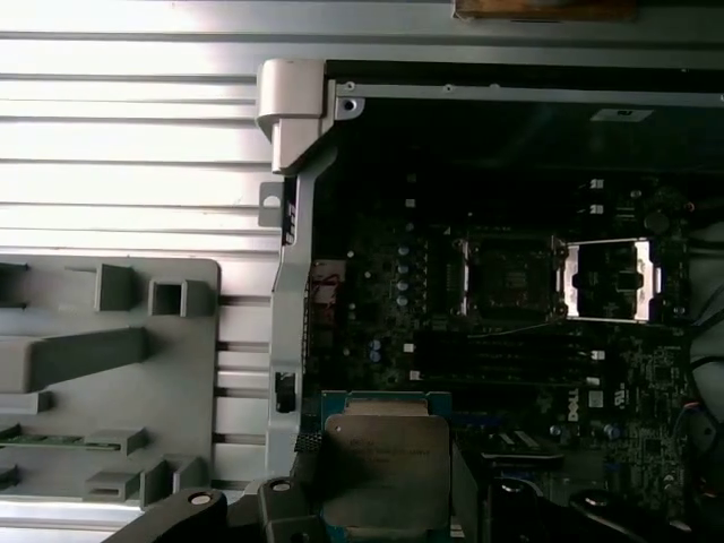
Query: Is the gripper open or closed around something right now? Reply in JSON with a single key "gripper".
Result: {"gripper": "closed"}
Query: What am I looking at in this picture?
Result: A robot gripper holds a computer processor over an open Dell computer case with an exposed motherboard, resting on a ridged metallic surface.
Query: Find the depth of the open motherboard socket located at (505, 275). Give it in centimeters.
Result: 36.5 centimetres.
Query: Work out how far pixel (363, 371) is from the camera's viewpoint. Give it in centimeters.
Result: 36.6 centimetres.
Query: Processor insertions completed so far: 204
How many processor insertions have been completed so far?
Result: 204 insertions
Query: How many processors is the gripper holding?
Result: The gripper is holding one processor.
